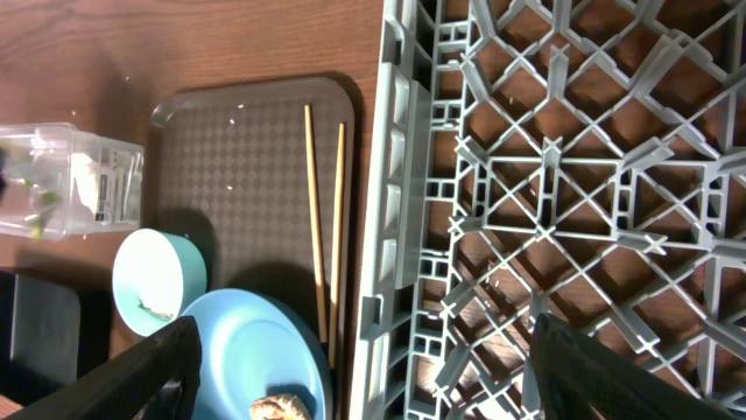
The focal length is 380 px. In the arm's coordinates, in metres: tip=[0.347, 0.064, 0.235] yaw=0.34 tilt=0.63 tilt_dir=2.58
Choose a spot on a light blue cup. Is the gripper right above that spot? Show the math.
Light blue cup: at (159, 263)
Where the gripper would land: (488, 265)
Error right in the picture: about -0.376 m
Error up in the picture: about -0.013 m
Picture right, in the arm's axes = (cos(yaw), sin(yaw)) = (cos(0.34), sin(0.34)) = (0.943, 0.333)
Picture up, in the arm's axes = (-sin(yaw), cos(yaw)) = (-0.333, 0.943)
Move = error right * picture right + error up * picture up = -0.376 * (0.943, 0.333) + (-0.013) * (-0.333, 0.943) = (-0.350, -0.137) m
New position = tip + move = (0.347, 0.064) + (-0.350, -0.137) = (-0.003, -0.073) m
Distance to move = sqrt((-0.350)^2 + (-0.137)^2) = 0.376 m
Lined up (within 0.02 m)? 0.376 >= 0.02, so no
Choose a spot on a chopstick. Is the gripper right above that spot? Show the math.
Chopstick: at (309, 126)
Where the gripper would land: (488, 265)
Error right in the picture: about -0.172 m
Error up in the picture: about 0.132 m
Picture right, in the arm's axes = (cos(yaw), sin(yaw)) = (cos(0.34), sin(0.34)) = (0.943, 0.333)
Picture up, in the arm's axes = (-sin(yaw), cos(yaw)) = (-0.333, 0.943)
Move = error right * picture right + error up * picture up = -0.172 * (0.943, 0.333) + 0.132 * (-0.333, 0.943) = (-0.206, 0.067) m
New position = tip + move = (0.347, 0.064) + (-0.206, 0.067) = (0.141, 0.131) m
Distance to move = sqrt((-0.206)^2 + 0.067^2) = 0.217 m
Lined up (within 0.02 m)? 0.217 >= 0.02, so no
